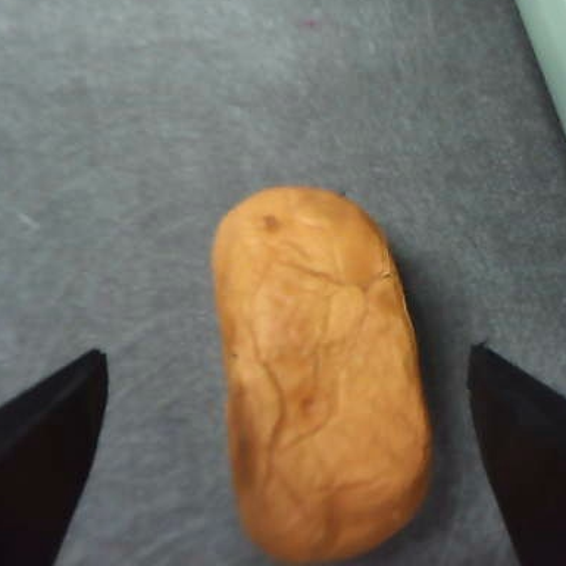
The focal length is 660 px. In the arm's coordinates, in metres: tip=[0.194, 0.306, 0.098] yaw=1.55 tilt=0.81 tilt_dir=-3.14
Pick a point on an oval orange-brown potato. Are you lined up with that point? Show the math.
Oval orange-brown potato: pixel (325, 410)
Going straight down, the gripper lands at: (292, 395)
Error right in the picture ≈ 0.007 m
Error up in the picture ≈ -0.003 m
Picture right, in the arm's axes = (cos(yaw), sin(yaw)) = (cos(1.55), sin(1.55)) = (0.021, 1.000)
Picture up, in the arm's axes = (-sin(yaw), cos(yaw)) = (-1.000, 0.021)
Move = error right × picture right + error up × picture up = 0.007 × (0.021, 1.000) + (-0.003) × (-1.000, 0.021) = (0.003, 0.007) m
New position = tip + move = (0.194, 0.306) + (0.003, 0.007) = (0.197, 0.313) m
Length of the move = √(0.003² + 0.007²) = 0.008 m
Lined up (within 0.02 m)? 0.008 < 0.02, so yes
